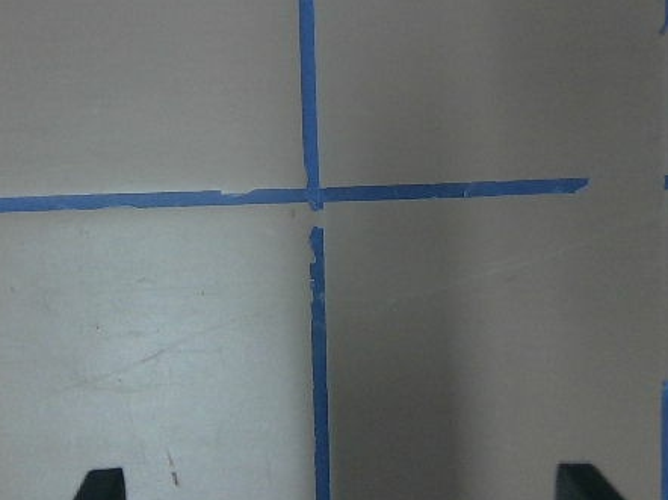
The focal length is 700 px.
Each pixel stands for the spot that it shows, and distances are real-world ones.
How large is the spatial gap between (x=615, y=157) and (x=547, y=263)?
84 millimetres

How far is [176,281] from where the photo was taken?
18.62 inches

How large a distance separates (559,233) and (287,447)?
23.7cm

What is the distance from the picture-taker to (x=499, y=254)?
1.595ft

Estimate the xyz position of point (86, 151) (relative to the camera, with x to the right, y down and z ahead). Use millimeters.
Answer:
(-167, -66, 461)

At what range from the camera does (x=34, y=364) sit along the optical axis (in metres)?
0.472

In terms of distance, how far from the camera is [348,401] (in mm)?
489

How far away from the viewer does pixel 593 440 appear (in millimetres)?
503

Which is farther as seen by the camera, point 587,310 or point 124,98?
point 587,310

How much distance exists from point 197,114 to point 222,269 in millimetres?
107

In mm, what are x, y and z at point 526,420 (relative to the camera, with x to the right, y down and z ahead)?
(132, 118, 499)

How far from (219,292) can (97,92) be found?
0.517ft

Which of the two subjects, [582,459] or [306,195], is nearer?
[306,195]

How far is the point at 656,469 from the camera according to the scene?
0.508 metres

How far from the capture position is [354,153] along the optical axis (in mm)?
473

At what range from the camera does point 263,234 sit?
474mm

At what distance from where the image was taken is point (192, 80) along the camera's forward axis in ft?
1.513

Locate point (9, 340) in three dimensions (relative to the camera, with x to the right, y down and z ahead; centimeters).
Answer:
(-22.3, 6.3, 46.9)

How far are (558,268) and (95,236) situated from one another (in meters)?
0.315

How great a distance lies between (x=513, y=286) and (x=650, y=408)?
0.129 meters
